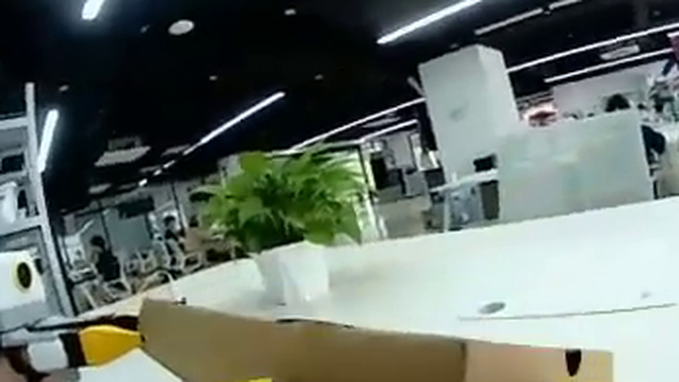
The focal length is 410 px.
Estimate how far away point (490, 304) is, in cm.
57.6
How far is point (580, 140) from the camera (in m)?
1.081
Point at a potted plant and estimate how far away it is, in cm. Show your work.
Location: (284, 206)
Edge pixels: (252, 256), (339, 163)
Size in pixels = √((339 - 252)² + (256 - 163)²) = 127 px
Physical size ≈ 26.5 cm
Depth = focal length · physical size / size in pixels = 410 · 26.5 / 127 = 85.6 cm
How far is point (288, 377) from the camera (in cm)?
12.1
